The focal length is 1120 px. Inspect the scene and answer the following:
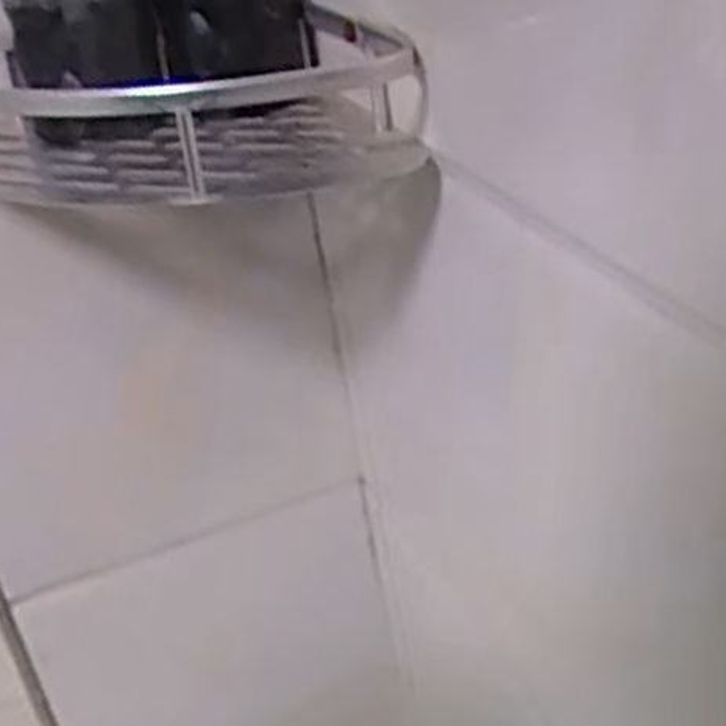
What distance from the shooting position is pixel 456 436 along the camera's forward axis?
0.63m

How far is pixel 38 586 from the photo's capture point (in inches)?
29.24

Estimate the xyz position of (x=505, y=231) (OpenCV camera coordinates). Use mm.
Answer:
(58, -54, 460)

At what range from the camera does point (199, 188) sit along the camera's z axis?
0.47 m

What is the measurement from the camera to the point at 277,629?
2.729ft

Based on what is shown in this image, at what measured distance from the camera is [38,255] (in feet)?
2.17

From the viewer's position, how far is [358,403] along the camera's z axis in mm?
764

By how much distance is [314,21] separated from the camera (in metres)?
0.59

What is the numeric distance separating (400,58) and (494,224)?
8.3 cm

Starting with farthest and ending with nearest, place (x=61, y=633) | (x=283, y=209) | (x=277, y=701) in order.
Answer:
(x=277, y=701)
(x=61, y=633)
(x=283, y=209)

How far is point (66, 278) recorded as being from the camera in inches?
26.63

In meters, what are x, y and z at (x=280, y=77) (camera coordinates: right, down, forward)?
(-0.032, -0.112, 0.444)

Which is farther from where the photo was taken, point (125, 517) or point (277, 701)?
point (277, 701)

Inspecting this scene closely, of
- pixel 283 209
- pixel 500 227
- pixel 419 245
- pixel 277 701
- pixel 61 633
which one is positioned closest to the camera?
pixel 500 227

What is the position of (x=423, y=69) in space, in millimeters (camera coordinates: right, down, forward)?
(26, -125, 480)

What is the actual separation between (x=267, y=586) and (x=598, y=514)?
426 mm

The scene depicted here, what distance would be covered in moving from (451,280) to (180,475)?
0.942 feet

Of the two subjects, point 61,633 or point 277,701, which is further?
point 277,701

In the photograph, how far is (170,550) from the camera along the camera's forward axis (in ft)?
2.55

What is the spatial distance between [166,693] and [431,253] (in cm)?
43.2

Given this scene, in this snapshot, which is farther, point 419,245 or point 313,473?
point 313,473

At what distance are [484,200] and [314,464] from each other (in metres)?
0.35

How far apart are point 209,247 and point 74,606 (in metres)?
0.27
